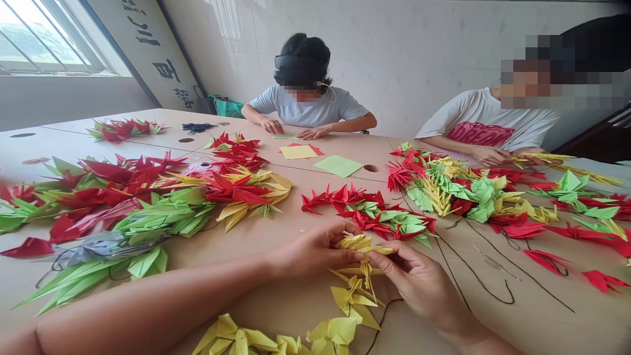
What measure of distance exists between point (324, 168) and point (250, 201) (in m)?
0.271

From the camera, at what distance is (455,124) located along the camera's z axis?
77.1 centimetres

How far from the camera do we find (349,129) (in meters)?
0.743

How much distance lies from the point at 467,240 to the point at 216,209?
512 mm

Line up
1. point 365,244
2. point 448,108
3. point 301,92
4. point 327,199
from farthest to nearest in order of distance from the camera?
point 448,108 > point 301,92 > point 327,199 > point 365,244

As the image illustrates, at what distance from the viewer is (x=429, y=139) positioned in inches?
32.01

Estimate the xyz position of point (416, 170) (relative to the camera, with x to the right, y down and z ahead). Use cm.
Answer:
(35.2, -3.6, 51.3)

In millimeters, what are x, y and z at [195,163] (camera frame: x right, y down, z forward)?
(-352, -60, 477)

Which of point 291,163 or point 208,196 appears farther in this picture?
point 291,163

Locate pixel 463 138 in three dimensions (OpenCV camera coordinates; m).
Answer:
(0.777, -0.267, 0.786)

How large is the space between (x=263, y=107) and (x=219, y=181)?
2.365ft

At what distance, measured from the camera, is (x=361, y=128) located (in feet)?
2.479

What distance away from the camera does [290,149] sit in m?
0.604

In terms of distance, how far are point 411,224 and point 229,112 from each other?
2136mm

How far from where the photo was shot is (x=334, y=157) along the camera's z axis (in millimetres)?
568

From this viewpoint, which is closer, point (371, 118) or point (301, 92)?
point (301, 92)

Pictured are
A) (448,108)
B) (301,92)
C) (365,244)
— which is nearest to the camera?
(365,244)

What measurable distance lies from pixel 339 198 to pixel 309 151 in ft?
1.058

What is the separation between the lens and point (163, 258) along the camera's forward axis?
0.232m

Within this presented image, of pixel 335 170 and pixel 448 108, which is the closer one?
pixel 335 170

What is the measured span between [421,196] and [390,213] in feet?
0.453

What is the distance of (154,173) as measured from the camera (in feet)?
1.283

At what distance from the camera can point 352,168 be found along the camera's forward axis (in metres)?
0.511
